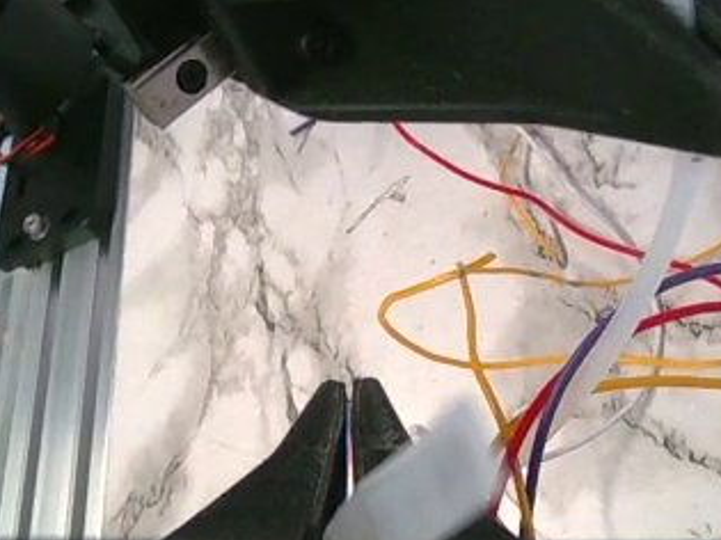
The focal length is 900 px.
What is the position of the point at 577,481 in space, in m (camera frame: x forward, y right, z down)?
(0.229, 0.056, 0.054)

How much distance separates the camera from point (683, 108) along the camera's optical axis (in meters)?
0.107

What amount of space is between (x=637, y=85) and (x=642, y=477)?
138mm

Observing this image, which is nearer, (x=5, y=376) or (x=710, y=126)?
(x=710, y=126)

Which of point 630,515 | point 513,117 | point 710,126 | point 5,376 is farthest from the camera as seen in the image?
point 5,376

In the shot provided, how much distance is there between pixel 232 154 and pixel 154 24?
212 millimetres

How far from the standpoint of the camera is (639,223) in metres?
0.254

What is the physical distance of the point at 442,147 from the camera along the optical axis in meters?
0.306

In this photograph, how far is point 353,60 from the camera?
15.0 cm

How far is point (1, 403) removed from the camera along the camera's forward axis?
37.6 centimetres

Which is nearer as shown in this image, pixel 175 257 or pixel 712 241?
pixel 712 241

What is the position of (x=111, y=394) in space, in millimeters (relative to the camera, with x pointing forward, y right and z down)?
(340, -94, 47)

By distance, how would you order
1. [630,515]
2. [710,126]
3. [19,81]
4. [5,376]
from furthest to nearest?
[19,81], [5,376], [630,515], [710,126]

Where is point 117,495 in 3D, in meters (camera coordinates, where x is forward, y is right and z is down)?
(0.314, -0.085, 0.079)

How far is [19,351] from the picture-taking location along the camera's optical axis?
1.267 feet

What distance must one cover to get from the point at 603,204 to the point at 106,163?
0.232 metres

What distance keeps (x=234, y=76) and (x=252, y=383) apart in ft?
0.516

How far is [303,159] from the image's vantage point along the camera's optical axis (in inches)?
13.46

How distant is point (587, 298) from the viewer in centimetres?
25.1

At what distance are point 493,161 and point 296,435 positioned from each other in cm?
19.0

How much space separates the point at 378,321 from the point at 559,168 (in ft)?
0.242

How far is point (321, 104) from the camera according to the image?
150mm

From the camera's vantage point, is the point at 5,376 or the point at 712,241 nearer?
the point at 712,241
